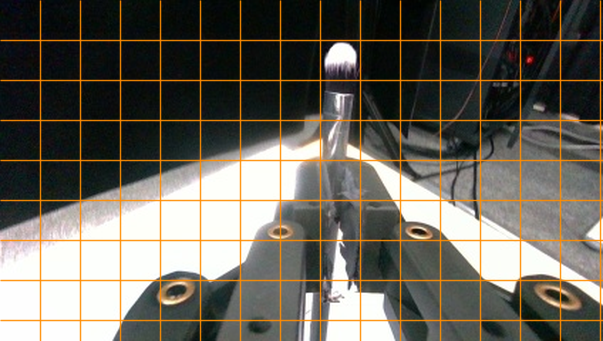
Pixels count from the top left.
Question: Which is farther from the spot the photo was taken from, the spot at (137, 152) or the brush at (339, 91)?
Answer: spot at (137, 152)

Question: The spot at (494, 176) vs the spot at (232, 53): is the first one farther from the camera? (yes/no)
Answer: Yes.

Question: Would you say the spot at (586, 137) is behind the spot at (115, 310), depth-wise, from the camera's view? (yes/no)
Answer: Yes.

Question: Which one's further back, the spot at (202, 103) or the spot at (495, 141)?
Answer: spot at (495, 141)

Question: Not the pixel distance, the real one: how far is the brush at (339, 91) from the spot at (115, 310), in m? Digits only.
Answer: 0.288

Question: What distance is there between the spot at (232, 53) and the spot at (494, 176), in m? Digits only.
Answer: 1.209

